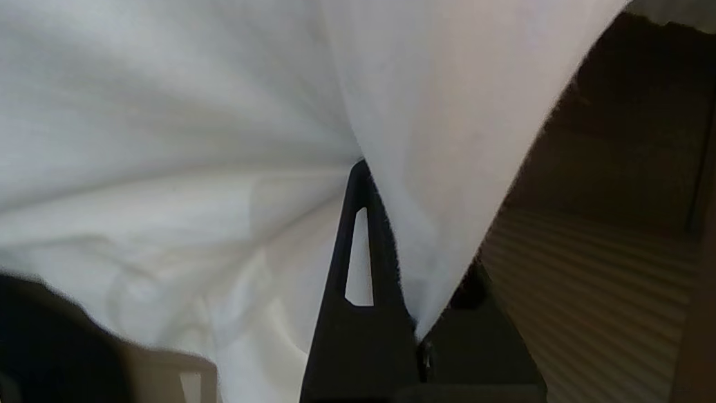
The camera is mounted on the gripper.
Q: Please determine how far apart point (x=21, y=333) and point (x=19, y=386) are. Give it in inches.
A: 2.9
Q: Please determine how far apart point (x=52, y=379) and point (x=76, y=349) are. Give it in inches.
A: 2.9
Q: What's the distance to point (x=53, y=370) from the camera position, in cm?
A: 43.7
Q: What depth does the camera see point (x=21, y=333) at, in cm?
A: 43.2
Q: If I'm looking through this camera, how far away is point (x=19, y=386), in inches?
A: 14.9
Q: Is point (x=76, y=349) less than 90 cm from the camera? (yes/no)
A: Yes
